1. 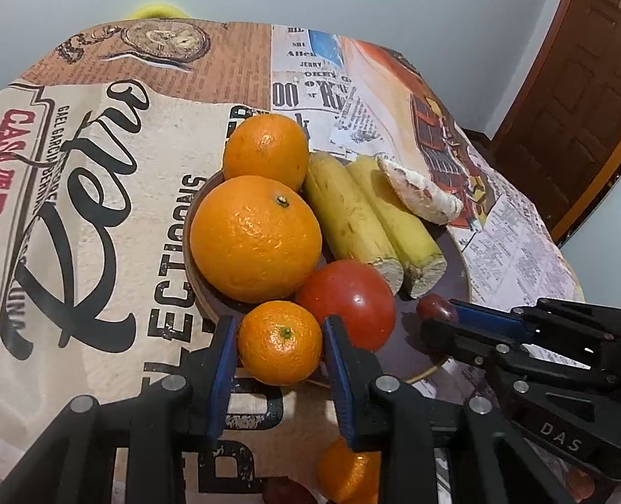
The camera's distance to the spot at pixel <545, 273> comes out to 10.7 in.
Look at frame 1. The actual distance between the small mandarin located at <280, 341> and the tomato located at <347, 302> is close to 1.6 in.
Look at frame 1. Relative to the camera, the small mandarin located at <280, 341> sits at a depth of 4.2 in.
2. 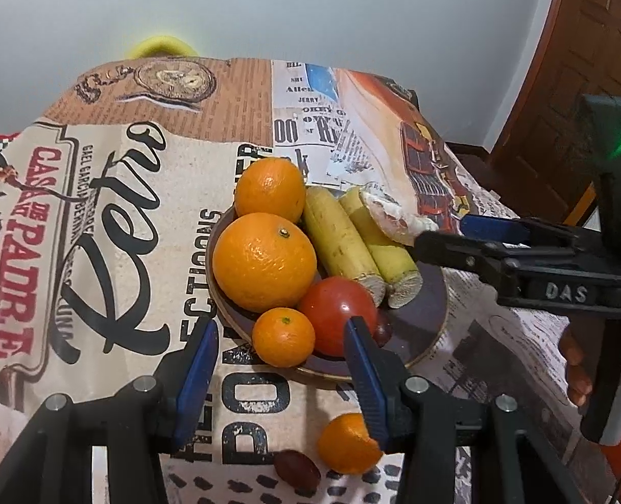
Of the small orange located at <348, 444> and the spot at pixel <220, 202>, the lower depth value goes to the small orange located at <348, 444>.
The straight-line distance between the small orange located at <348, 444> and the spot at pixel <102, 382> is 5.8 in.
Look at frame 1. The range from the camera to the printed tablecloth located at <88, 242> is 6.3 in.
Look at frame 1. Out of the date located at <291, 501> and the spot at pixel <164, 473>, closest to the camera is the spot at pixel <164, 473>.
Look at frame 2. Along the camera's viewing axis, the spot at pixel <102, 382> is 5.9 in out.
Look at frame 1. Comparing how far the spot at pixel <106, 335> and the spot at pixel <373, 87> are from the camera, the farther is the spot at pixel <373, 87>.
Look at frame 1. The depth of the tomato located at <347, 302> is 5.4 in.
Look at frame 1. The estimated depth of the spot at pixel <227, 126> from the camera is 10.7 in.
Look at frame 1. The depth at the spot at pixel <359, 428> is 2.7 in.
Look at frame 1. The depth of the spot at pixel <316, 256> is 5.9 in.
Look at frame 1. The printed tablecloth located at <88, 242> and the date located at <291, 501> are 7.2 in apart.
